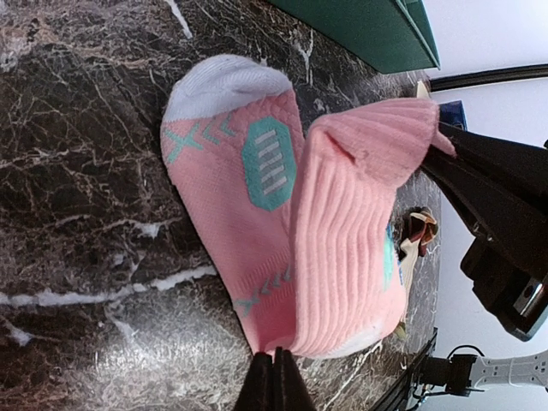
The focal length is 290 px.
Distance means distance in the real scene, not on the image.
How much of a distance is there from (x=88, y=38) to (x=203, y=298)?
133 mm

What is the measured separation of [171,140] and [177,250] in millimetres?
49

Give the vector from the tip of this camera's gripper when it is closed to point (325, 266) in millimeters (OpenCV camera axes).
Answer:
(19, -31, 11)

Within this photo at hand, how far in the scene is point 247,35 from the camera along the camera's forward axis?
16.8 centimetres

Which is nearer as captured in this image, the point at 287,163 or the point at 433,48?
the point at 287,163

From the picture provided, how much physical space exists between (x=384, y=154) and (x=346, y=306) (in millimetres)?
65

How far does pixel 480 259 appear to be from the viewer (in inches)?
5.22

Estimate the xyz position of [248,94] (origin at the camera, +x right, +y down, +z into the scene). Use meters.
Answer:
(-0.009, -0.058, 0.145)

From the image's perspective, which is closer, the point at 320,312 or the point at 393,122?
the point at 393,122

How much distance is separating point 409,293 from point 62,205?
0.465 metres

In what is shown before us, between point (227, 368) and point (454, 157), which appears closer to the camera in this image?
point (454, 157)

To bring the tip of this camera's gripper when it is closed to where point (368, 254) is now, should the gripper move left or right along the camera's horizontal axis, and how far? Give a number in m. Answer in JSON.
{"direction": "right", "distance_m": 0.037}

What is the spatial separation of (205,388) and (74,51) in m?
0.173

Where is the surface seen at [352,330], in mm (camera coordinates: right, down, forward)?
(37, 54, 117)

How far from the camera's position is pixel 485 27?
1.556 ft

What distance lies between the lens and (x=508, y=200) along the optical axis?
0.083m

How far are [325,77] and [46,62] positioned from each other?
21.7cm

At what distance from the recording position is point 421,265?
483mm

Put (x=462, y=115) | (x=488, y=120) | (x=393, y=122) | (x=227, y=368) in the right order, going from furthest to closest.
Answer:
(x=488, y=120)
(x=462, y=115)
(x=227, y=368)
(x=393, y=122)

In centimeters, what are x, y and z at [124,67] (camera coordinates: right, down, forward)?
(-6.3, -6.2, 11.0)

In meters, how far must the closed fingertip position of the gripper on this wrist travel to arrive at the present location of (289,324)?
0.058

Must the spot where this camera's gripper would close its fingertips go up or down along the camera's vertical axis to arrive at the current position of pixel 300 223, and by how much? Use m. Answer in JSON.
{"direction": "up", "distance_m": 0.047}

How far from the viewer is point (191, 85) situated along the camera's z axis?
12.0cm

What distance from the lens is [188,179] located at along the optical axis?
0.127m

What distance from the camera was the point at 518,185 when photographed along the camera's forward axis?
85 millimetres

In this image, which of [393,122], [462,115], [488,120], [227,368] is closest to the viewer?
[393,122]

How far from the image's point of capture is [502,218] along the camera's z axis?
8.5 cm
